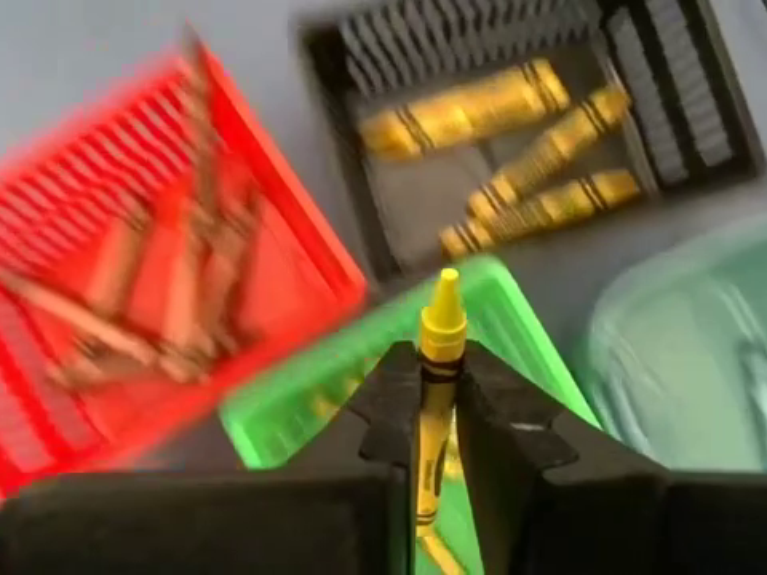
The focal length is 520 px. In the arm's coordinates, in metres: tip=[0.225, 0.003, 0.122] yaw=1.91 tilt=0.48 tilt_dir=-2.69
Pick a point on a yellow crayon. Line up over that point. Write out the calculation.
Yellow crayon: at (438, 368)
Spot straight below the gripper: (425, 357)
Offset right in the picture ≈ 0.001 m
Offset up in the picture ≈ 0.002 m
Picture right, in the arm's axes = (cos(yaw), sin(yaw)) = (cos(1.91), sin(1.91)) = (-0.333, 0.943)
Picture up, in the arm's axes = (-sin(yaw), cos(yaw)) = (-0.943, -0.333)
Move = offset right × picture right + offset up × picture up = 0.001 × (-0.333, 0.943) + 0.002 × (-0.943, -0.333) = (-0.002, 0.000) m
New position = tip + move = (0.225, 0.003) + (-0.002, 0.000) = (0.223, 0.003) m
Distance to move = √((-0.002)² + 0.000²) = 0.002 m
Lined up before moving (within 0.02 m)? 0.002 < 0.02, so yes
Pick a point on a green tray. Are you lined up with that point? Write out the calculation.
Green tray: at (275, 409)
Spot straight below the gripper: (425, 357)
Offset right in the picture ≈ -0.058 m
Offset up in the picture ≈ -0.019 m
Picture right, in the arm's axes = (cos(yaw), sin(yaw)) = (cos(1.91), sin(1.91)) = (-0.333, 0.943)
Picture up, in the arm's axes = (-sin(yaw), cos(yaw)) = (-0.943, -0.333)
Move = offset right × picture right + offset up × picture up = -0.058 × (-0.333, 0.943) + (-0.019) × (-0.943, -0.333) = (0.037, -0.048) m
New position = tip + move = (0.225, 0.003) + (0.037, -0.048) = (0.262, -0.045) m
Distance to move = √(0.037² + (-0.048)²) = 0.061 m
Lined up (within 0.02 m)? 0.061 ≥ 0.02, so no
